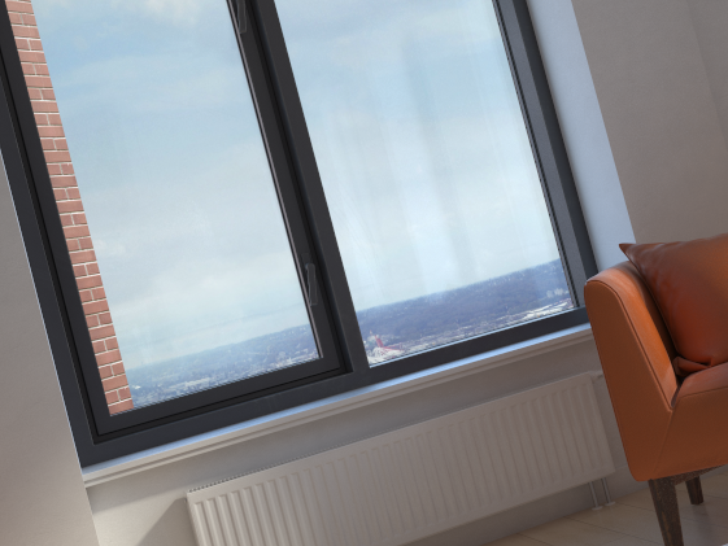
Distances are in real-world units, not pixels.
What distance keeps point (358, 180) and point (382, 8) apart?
0.66 metres

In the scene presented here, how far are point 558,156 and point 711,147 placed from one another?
0.56 m

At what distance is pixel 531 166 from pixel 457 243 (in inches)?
16.9

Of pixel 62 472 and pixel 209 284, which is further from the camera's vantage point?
pixel 209 284

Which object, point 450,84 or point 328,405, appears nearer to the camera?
point 328,405

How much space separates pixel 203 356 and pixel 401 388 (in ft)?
2.39

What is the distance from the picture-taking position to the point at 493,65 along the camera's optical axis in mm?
4373

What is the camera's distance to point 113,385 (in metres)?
3.93

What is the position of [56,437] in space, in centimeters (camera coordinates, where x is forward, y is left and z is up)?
(343, 89, -48)

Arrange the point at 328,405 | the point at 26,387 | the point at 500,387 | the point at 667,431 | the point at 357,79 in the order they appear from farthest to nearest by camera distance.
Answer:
1. the point at 357,79
2. the point at 500,387
3. the point at 328,405
4. the point at 26,387
5. the point at 667,431

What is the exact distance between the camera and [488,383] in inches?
154

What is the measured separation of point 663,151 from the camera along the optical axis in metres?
4.00

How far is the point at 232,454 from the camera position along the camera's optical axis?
3.69 metres

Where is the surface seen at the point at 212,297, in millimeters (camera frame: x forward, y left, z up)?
(4039, 525, -85)

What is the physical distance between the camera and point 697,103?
4050 mm

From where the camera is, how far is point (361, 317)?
13.7ft

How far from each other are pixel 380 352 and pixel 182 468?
0.87 metres

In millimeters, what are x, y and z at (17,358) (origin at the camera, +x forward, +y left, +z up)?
(3419, 1005, -248)

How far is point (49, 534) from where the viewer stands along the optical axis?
11.2 ft

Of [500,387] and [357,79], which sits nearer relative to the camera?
[500,387]

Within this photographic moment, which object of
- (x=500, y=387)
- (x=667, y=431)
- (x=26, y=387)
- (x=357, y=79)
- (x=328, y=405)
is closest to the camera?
(x=667, y=431)

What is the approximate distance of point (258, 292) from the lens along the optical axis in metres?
4.08

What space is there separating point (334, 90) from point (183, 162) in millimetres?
613
